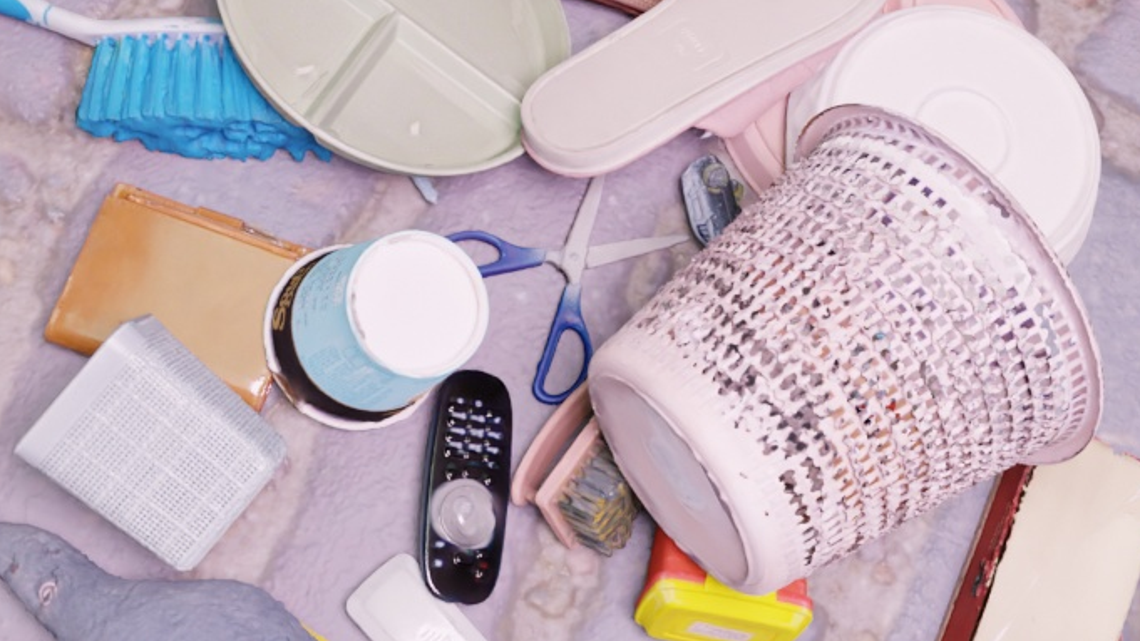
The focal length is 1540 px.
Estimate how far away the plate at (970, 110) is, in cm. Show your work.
Edge pixels: (792, 96), (1093, 218)
True size across the view ≈ 20.2 cm
Apparent size = √((1093 − 792)² + (218 − 96)²) = 325 px
Depth = focal length × true size / apparent size = 1540 × 20.2 / 325 = 95.7 cm
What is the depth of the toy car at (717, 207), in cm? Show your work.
Edge pixels: (682, 171), (730, 225)
True size across the view ≈ 4.5 cm
Apparent size = √((730 − 682)² + (225 − 171)²) = 72 px
Depth = focal length × true size / apparent size = 1540 × 4.5 / 72 = 96.2 cm
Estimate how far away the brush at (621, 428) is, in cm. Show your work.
Edge pixels: (618, 331), (616, 549)
True size across the view ≈ 12.8 cm
Apparent size = √((618 − 616)² + (549 − 331)²) = 218 px
Depth = focal length × true size / apparent size = 1540 × 12.8 / 218 = 90.4 cm
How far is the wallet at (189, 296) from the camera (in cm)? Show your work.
Edge pixels: (50, 314), (270, 384)
True size across the view ≈ 13.5 cm
Apparent size = √((270 − 50)² + (384 − 314)²) = 231 px
Depth = focal length × true size / apparent size = 1540 × 13.5 / 231 = 90.0 cm
